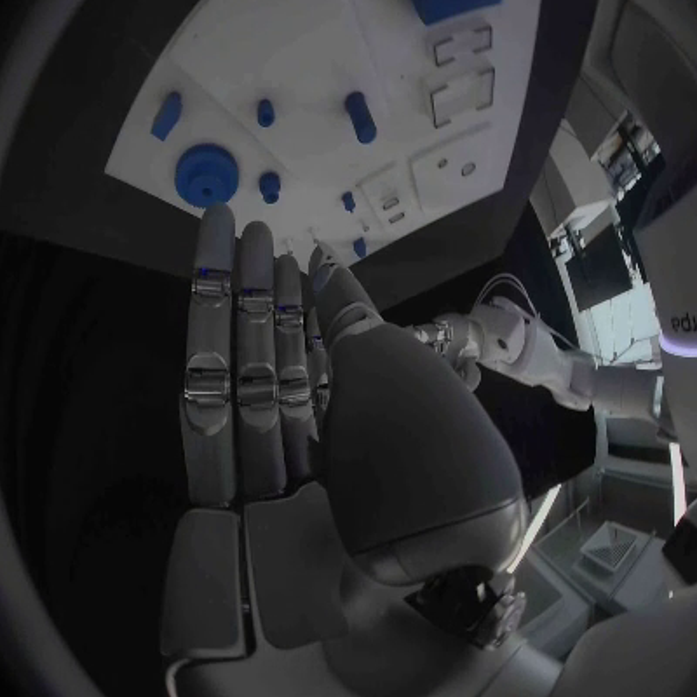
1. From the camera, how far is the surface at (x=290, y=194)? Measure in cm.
24.3 centimetres.
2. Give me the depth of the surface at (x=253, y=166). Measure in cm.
19.4 centimetres.
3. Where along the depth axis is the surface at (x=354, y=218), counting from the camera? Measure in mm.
320 millimetres.
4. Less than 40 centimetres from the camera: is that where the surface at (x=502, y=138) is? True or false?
True.
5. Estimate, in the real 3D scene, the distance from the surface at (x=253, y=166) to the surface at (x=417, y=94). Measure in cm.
17.0 centimetres.
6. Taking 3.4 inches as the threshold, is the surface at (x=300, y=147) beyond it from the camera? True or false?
True.
